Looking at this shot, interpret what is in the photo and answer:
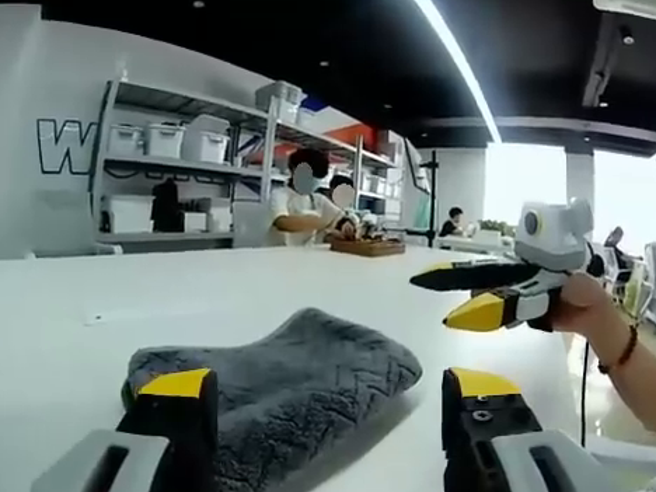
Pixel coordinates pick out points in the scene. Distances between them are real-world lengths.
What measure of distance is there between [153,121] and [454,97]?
13.290ft

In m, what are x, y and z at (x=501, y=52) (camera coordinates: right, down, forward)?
(1.968, -2.173, 2.389)

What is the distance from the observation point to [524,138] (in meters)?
4.406

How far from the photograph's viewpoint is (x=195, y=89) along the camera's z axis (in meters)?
2.492

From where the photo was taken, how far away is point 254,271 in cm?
84.4

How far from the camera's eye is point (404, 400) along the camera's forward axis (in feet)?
0.882

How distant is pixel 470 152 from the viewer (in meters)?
5.335

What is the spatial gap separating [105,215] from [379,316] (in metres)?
2.256

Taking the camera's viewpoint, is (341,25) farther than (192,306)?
Yes

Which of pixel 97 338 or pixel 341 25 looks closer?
pixel 97 338

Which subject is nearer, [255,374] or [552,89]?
[255,374]

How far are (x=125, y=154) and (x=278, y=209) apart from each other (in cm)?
119.5

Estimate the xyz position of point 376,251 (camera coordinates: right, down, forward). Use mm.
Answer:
(216, 25, 1315)

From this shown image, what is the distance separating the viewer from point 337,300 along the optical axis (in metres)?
0.614

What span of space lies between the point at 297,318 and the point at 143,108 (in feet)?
8.832

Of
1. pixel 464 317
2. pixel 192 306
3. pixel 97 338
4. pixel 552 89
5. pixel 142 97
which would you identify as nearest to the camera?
pixel 464 317

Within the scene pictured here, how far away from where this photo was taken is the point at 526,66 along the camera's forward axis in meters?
2.477

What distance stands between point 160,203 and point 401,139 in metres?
4.362

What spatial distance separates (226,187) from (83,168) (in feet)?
5.046

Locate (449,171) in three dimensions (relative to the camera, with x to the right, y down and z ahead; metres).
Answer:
(2.499, -1.521, 5.614)

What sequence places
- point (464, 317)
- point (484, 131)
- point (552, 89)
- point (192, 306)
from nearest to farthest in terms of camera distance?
point (464, 317), point (192, 306), point (552, 89), point (484, 131)

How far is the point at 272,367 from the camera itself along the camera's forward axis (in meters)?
0.238

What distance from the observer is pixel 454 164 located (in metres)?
5.541
